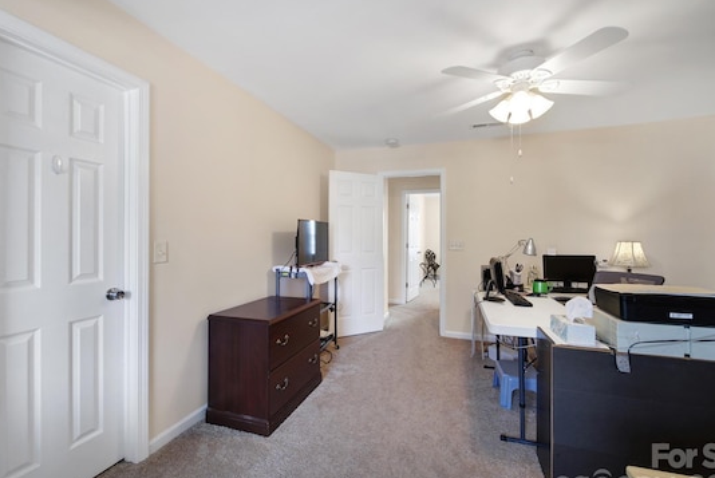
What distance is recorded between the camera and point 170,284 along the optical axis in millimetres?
1931

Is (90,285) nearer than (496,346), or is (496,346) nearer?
(90,285)

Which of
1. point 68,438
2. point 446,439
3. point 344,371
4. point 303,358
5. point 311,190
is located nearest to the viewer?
point 68,438

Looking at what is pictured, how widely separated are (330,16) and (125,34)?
3.66 ft

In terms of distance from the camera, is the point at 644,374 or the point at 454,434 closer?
the point at 644,374

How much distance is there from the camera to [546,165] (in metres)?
3.56

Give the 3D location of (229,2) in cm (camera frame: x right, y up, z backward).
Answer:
(-66, 122, -159)

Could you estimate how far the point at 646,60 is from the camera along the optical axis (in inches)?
80.9

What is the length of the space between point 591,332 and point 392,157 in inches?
126

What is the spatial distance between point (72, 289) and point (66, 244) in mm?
223

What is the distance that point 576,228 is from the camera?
346 centimetres

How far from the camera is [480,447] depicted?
6.10ft

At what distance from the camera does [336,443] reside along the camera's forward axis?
1.89 meters

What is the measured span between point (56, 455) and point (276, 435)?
1.05m

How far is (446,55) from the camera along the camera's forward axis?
2.02 metres

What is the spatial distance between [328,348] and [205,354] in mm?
1565

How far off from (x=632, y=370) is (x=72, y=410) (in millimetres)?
2623

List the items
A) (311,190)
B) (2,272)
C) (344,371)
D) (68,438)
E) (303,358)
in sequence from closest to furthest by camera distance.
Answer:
(2,272), (68,438), (303,358), (344,371), (311,190)

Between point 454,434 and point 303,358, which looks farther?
point 303,358

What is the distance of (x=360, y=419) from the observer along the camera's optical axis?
7.03 ft

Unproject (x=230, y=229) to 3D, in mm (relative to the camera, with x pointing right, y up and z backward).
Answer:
(-987, 76, -2428)

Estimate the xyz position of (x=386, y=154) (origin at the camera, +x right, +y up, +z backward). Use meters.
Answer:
(0.40, 1.15, -4.18)

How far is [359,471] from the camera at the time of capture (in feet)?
5.48
